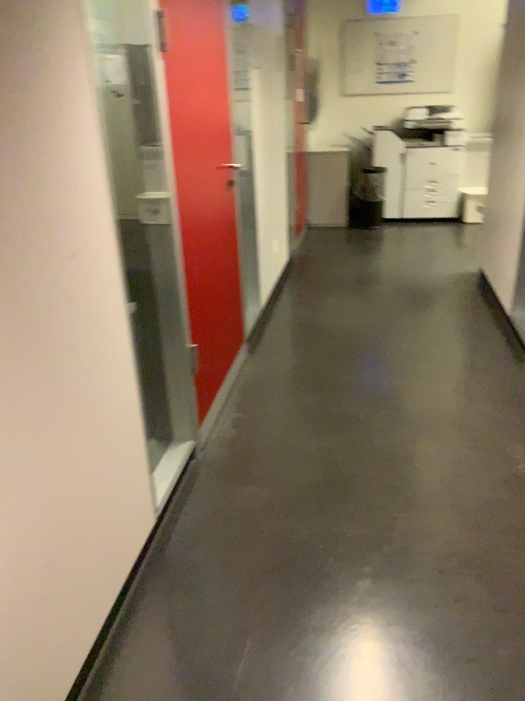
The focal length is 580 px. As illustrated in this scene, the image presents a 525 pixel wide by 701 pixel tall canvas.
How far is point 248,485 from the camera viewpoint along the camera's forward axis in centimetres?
222

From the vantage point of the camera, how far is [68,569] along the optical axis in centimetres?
139

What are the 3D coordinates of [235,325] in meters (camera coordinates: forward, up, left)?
(3.22, 0.09, 0.15)

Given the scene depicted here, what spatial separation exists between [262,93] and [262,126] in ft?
0.72

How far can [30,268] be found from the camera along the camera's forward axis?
1.18 meters

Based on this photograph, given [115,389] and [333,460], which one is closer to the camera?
[115,389]

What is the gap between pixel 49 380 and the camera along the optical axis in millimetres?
1271

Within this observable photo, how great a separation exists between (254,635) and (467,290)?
316 centimetres

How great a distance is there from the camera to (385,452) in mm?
2371

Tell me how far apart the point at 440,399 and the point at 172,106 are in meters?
1.74

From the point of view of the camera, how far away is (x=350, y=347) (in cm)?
331

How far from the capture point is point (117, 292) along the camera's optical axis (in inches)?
66.7

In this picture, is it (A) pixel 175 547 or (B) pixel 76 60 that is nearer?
(B) pixel 76 60

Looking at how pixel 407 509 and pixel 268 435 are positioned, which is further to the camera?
pixel 268 435

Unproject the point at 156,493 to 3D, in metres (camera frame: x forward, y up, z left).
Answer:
(2.11, -0.55, 0.38)

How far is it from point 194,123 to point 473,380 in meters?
1.80

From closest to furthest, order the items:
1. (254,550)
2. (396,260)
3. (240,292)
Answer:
(254,550) → (240,292) → (396,260)

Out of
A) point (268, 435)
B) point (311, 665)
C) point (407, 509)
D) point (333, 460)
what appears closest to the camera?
point (311, 665)

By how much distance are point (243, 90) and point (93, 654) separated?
3183 mm

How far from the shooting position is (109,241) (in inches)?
63.9

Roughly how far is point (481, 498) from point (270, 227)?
2776mm

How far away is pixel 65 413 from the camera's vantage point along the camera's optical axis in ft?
4.44

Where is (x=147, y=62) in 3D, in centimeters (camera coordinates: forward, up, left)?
(184, 89, 36)
